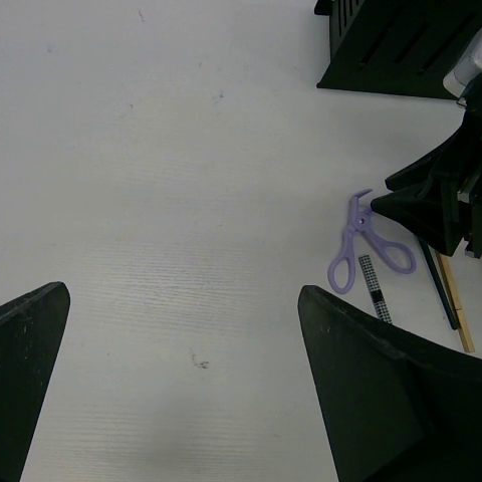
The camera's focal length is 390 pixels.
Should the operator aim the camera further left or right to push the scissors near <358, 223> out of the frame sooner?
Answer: left
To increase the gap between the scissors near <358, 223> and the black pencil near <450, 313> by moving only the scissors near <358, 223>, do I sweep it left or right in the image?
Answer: left
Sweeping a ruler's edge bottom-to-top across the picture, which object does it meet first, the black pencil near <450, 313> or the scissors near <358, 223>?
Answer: the black pencil
